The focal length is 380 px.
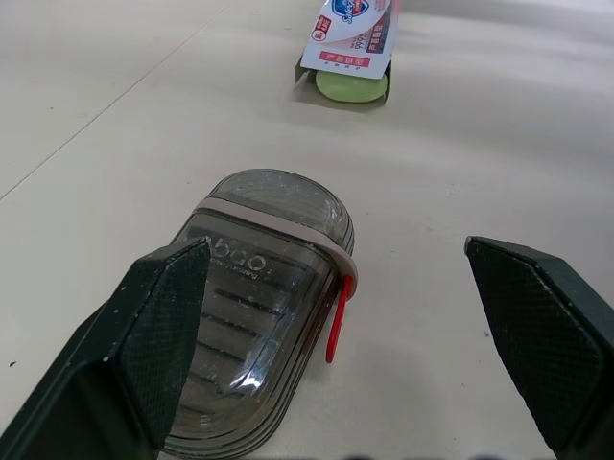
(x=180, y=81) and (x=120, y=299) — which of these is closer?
(x=120, y=299)

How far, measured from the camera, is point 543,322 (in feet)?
0.227

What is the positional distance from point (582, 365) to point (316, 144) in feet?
0.659

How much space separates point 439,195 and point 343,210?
0.087 m

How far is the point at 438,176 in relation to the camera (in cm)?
22.6

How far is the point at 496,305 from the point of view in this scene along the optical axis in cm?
8.7

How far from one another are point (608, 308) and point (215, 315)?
102 millimetres

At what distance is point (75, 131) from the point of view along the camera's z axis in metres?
0.247

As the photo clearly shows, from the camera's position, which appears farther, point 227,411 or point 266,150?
point 266,150

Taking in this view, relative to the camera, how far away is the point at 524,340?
0.247 ft

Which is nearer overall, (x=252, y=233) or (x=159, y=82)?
(x=252, y=233)

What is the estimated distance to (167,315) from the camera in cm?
7.1

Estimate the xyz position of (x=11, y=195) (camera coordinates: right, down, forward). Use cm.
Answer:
(-16.4, -1.9, 20.5)

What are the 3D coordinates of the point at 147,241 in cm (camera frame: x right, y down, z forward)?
(-7.9, 0.5, 18.4)

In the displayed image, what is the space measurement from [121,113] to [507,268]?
267 mm

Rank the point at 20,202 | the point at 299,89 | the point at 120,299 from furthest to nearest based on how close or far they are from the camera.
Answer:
the point at 299,89, the point at 20,202, the point at 120,299

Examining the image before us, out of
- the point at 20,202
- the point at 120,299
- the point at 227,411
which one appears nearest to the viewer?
the point at 120,299

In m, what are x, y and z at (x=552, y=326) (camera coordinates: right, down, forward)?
(0.044, 0.017, 0.067)

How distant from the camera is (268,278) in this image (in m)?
0.129

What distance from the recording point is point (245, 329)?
0.119 meters

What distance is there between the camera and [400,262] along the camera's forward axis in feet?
0.575

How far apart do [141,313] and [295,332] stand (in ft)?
0.219
